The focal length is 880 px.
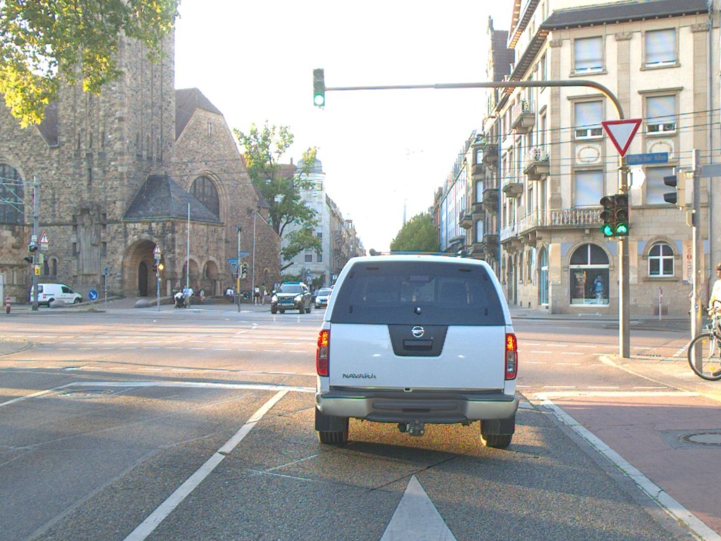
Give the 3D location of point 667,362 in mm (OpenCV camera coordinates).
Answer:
(5786, 1649, 16198)

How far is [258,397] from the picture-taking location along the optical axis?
38.2ft

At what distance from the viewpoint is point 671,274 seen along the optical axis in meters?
46.2

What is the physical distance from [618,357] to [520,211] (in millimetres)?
42462

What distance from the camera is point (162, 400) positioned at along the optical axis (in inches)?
452

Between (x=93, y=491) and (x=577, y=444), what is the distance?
4480mm

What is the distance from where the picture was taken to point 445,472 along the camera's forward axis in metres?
7.20

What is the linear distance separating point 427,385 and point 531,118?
49.8 metres

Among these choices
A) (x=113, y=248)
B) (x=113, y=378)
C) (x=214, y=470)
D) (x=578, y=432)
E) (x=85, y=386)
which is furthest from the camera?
(x=113, y=248)

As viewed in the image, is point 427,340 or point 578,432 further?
point 578,432

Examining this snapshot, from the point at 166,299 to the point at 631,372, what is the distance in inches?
2421

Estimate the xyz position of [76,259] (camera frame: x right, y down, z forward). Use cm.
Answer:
(-2452, -89, 7846)

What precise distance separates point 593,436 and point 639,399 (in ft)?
8.70

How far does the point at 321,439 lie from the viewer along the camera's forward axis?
26.6 ft

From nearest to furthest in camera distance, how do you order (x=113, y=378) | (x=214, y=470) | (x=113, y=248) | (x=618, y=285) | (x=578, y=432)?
1. (x=214, y=470)
2. (x=578, y=432)
3. (x=113, y=378)
4. (x=618, y=285)
5. (x=113, y=248)

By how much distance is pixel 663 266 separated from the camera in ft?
168

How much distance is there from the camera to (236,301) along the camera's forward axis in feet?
258

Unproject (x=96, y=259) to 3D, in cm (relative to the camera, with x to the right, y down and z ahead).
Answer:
(-2243, -93, 7724)

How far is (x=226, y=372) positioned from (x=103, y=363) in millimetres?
3380

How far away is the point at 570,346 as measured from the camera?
20698 millimetres

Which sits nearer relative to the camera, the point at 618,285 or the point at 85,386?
the point at 85,386

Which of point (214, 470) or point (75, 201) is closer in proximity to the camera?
point (214, 470)

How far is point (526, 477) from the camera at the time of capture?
7103 millimetres
